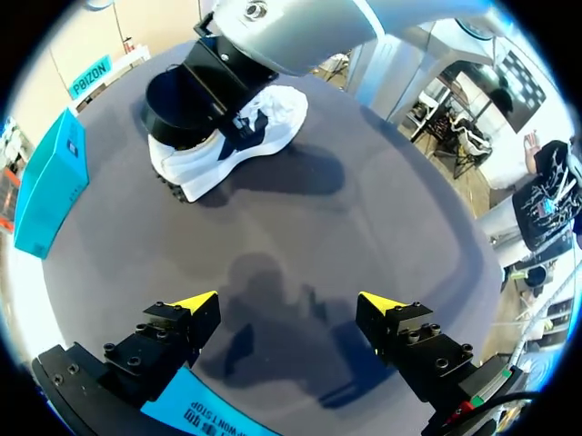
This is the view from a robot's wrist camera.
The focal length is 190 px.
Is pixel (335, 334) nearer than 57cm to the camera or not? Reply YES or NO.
YES
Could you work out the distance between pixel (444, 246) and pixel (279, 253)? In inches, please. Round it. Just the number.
13
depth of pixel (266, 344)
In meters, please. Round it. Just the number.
0.22
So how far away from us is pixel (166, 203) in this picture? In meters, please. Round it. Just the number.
0.26
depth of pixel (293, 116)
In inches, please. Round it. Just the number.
11
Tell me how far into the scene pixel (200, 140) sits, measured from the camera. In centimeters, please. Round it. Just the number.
20
